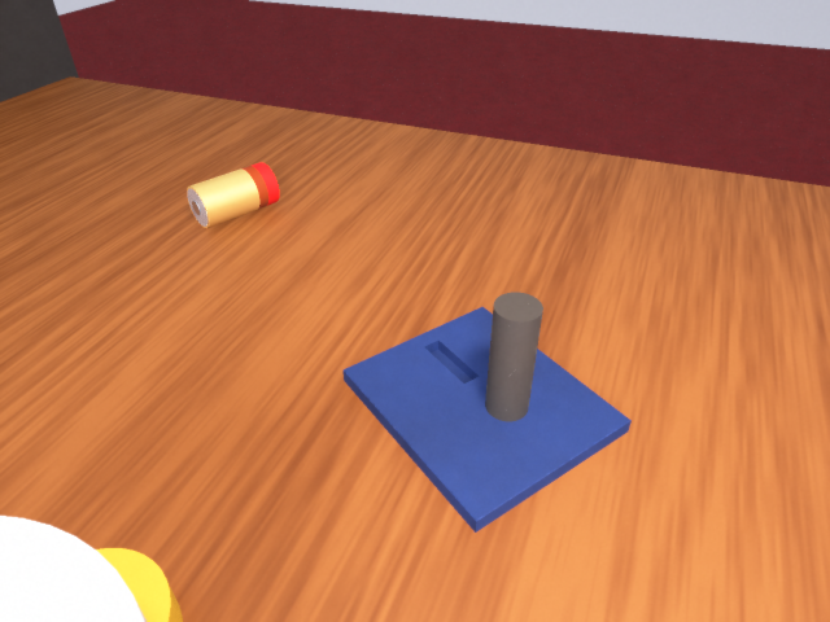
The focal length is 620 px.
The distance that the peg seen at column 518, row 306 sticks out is 6.2 cm.
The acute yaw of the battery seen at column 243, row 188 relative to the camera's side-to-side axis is 42 deg.
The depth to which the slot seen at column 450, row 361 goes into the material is 0.7 cm.
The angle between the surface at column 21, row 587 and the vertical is 1 deg.
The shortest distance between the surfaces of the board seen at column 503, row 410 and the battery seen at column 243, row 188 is 19.2 cm.
